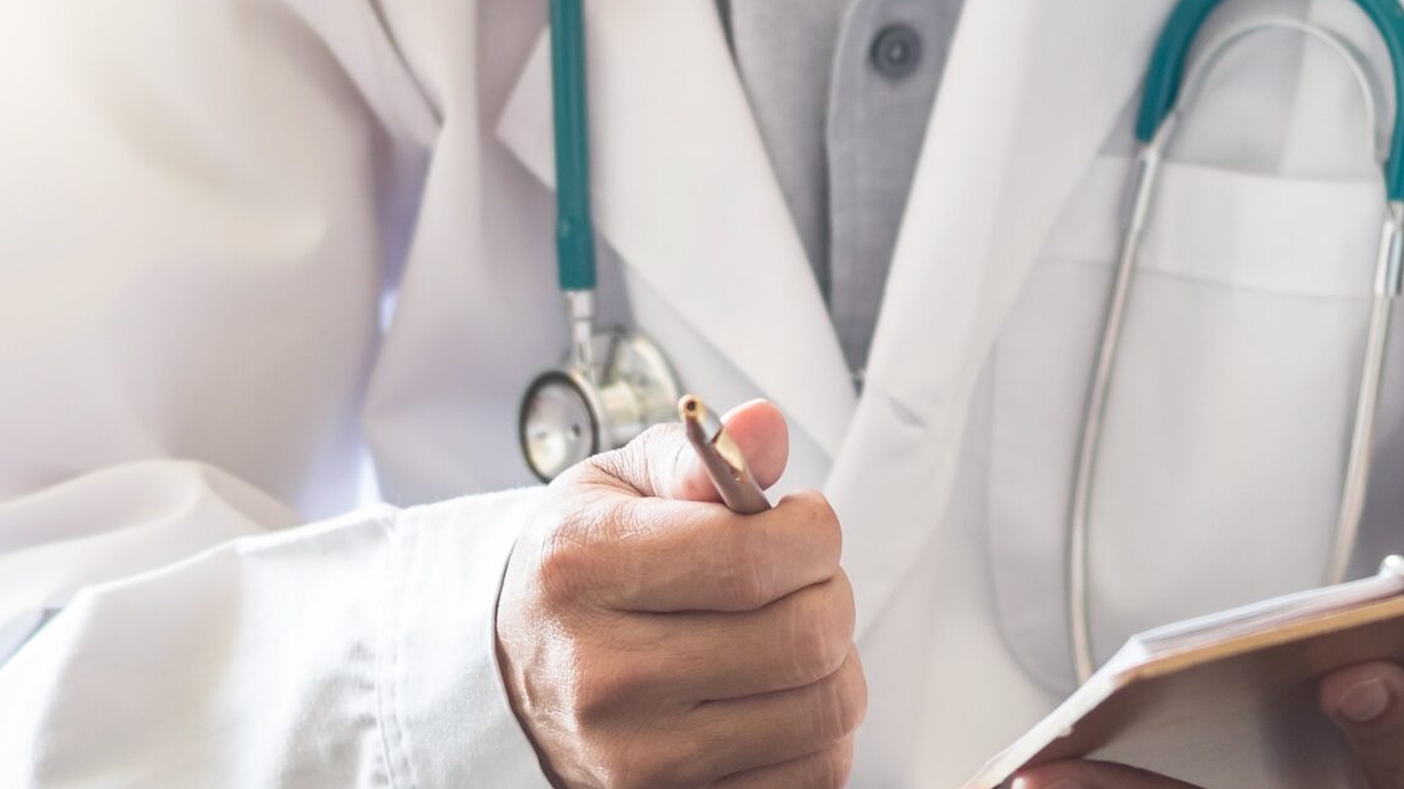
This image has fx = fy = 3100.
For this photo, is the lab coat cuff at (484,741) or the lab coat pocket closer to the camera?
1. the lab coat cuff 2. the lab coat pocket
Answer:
1. the lab coat cuff
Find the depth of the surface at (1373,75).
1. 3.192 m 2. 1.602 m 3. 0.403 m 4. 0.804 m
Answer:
4. 0.804 m
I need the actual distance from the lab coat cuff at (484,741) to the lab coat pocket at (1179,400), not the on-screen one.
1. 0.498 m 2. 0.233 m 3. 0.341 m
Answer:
2. 0.233 m
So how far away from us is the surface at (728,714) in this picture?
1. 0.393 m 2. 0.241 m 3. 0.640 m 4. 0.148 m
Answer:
3. 0.640 m
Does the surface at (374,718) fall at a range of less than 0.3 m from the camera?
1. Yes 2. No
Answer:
2. No
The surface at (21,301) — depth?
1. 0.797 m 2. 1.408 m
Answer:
1. 0.797 m
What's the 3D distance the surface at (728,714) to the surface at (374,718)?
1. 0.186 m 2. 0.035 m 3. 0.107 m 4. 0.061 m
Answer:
3. 0.107 m
